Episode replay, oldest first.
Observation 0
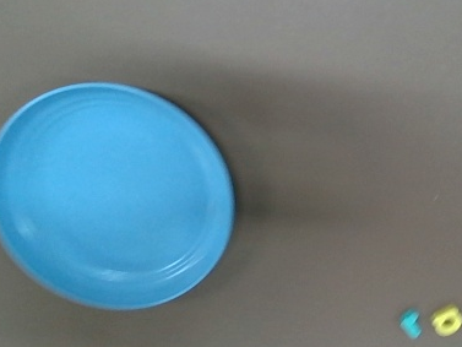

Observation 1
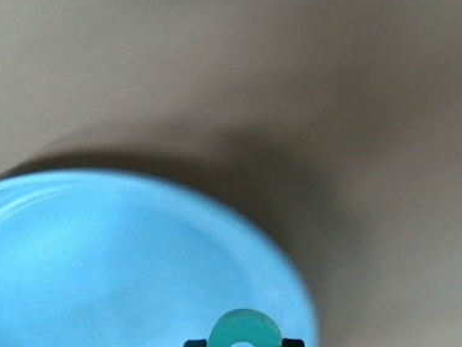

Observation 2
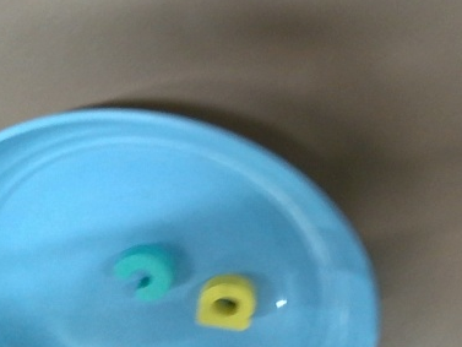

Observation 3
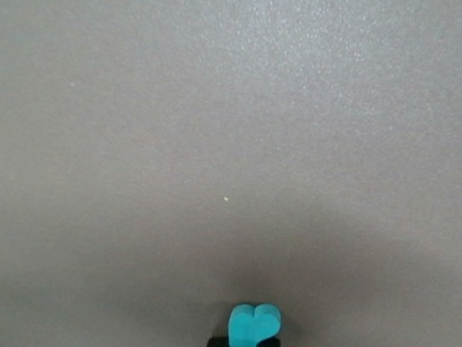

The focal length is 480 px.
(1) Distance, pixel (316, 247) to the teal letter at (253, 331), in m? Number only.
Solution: 0.033
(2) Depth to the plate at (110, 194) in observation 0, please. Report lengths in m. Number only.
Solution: 0.412
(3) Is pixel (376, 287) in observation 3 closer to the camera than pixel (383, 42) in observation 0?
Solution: Yes.
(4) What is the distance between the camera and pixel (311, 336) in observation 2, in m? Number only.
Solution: 0.214
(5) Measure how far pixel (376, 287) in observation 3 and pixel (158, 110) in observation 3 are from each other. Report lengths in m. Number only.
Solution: 0.090
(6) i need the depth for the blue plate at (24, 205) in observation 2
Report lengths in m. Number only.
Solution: 0.199
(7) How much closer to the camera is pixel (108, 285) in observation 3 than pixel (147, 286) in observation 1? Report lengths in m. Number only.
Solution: 0.083
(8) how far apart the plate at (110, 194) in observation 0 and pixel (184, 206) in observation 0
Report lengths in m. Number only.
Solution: 0.063
